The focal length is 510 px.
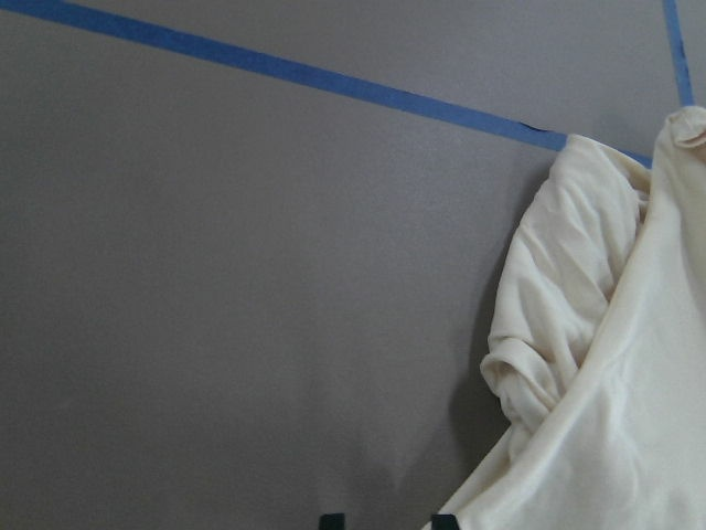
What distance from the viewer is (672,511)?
0.169 m

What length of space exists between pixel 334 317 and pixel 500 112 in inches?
4.82

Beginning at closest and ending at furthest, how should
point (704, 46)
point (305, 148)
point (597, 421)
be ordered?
point (597, 421)
point (305, 148)
point (704, 46)

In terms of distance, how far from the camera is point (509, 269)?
19.9 centimetres

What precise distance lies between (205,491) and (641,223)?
200 mm

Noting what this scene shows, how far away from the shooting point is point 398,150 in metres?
0.208

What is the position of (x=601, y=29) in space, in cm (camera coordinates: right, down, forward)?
(12.6, -12.1, 26.0)

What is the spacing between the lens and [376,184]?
20.1cm

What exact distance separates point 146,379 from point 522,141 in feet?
0.589

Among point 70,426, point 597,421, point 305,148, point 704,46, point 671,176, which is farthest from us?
point 704,46

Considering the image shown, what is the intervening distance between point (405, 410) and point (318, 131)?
109 mm

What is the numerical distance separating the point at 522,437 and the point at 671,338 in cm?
7.8

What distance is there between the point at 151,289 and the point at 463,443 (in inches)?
4.66

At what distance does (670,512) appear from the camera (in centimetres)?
16.8

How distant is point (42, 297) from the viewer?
0.156 metres

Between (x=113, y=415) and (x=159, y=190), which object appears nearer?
(x=113, y=415)

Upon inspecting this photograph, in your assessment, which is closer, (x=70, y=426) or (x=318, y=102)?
(x=70, y=426)

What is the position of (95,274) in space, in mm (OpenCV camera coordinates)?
(-82, 2, 163)

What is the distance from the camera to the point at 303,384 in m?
0.170

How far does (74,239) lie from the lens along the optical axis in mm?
164

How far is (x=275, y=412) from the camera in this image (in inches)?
6.51

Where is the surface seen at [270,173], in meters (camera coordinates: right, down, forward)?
(-0.031, -0.035, 0.190)
